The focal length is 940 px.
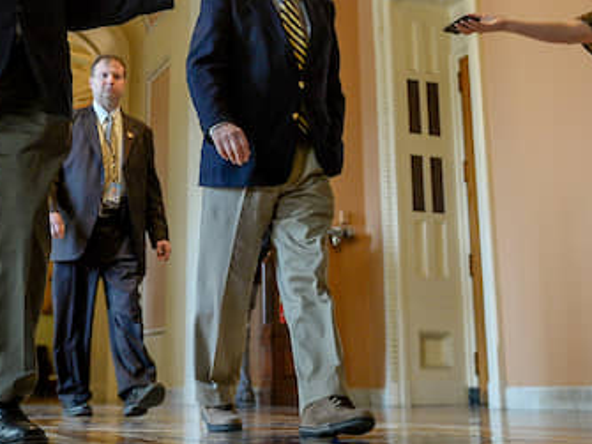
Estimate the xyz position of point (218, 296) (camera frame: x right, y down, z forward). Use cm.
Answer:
(-19, 18, 235)

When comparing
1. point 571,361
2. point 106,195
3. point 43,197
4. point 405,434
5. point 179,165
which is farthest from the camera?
point 179,165

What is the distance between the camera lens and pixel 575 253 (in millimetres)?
4618

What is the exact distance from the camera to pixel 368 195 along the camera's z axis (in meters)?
6.33

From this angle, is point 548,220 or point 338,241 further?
point 338,241

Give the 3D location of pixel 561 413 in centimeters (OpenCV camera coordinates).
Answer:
(115, 82, 434)

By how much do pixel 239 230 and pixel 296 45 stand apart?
0.51 m

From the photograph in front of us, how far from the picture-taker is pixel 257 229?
7.64 feet

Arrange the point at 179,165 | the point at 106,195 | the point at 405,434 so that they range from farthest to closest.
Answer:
the point at 179,165
the point at 106,195
the point at 405,434

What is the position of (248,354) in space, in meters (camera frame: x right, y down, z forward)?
(-0.30, 0.80, 5.87)

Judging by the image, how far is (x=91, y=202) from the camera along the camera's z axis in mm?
3784

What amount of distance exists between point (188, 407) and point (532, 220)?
2028mm

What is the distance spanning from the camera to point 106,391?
322 inches

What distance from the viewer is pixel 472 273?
6220 millimetres

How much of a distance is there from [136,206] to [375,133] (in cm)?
270

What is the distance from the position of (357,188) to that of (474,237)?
2.69 feet

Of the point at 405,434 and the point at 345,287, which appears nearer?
the point at 405,434

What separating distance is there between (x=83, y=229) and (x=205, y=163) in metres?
1.54

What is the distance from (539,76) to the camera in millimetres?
4852

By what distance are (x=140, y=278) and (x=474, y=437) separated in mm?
2043

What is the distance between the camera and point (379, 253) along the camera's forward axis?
6.17m

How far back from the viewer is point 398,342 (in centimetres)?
595

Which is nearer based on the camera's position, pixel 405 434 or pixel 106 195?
pixel 405 434
